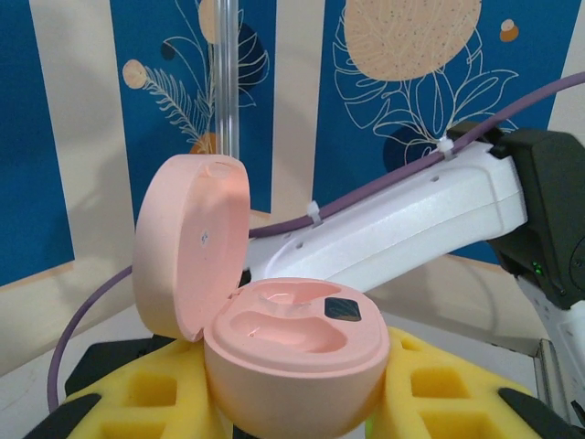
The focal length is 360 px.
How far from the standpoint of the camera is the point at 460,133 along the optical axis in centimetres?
25.0

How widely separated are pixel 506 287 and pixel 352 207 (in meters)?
0.589

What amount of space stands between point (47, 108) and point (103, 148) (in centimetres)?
10.8

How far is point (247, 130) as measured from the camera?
87.6 cm

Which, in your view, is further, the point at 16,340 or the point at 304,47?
the point at 304,47

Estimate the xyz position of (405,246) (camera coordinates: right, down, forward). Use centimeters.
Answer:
(6.9, 1.8, 22.1)

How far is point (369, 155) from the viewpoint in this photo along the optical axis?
0.745m

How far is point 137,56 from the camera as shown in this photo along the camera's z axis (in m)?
0.655

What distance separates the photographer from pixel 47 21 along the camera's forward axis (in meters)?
0.520

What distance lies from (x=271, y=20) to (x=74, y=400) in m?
0.849

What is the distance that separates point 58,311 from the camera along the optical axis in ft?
2.002

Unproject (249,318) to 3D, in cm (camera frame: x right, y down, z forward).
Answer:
(-1.0, 2.2, 7.8)

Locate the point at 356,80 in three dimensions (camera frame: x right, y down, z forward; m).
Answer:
(0.128, -0.275, 0.720)

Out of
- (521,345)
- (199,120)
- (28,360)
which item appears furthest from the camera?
(199,120)

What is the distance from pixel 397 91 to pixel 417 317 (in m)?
0.474

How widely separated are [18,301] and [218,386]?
0.645 m

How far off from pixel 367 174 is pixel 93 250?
1.810 feet

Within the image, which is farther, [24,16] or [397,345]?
[24,16]

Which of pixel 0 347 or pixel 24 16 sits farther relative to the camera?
pixel 0 347

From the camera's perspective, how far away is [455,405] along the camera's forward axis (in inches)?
2.29

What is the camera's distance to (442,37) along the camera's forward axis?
2.065 feet

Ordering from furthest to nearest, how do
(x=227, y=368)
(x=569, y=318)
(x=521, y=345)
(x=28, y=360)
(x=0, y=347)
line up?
1. (x=521, y=345)
2. (x=28, y=360)
3. (x=0, y=347)
4. (x=569, y=318)
5. (x=227, y=368)

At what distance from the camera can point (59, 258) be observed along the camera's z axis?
1.962 feet
